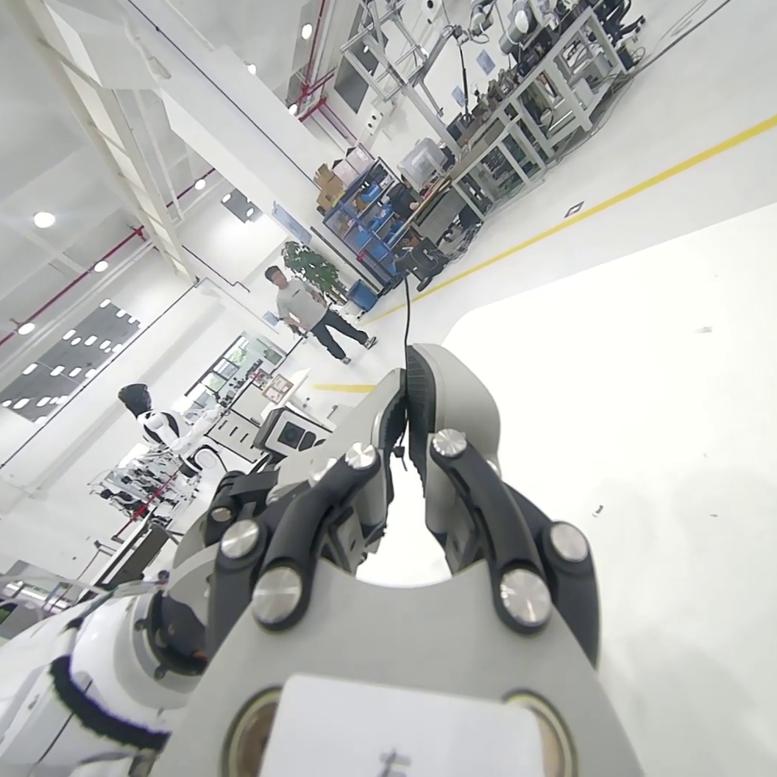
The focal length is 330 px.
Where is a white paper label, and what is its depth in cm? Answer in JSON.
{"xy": [330, 727], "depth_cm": 4.6}
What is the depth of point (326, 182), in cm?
434.5
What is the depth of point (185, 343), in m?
6.260
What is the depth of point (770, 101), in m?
1.562
